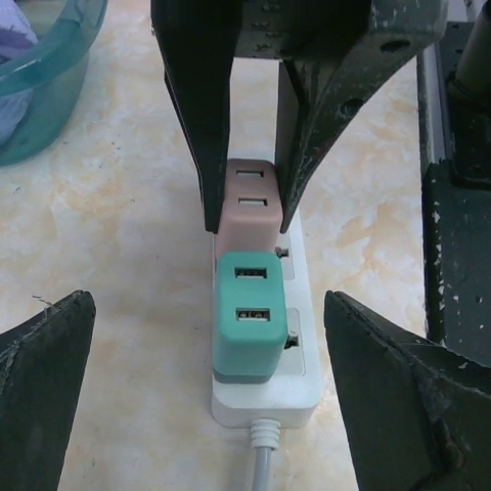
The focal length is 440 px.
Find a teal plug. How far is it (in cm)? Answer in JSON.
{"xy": [249, 338], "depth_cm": 15.7}
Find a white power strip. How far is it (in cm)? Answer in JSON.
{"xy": [281, 399], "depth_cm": 18.7}
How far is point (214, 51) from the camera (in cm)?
12.4
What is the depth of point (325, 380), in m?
0.224
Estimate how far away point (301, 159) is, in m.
0.173
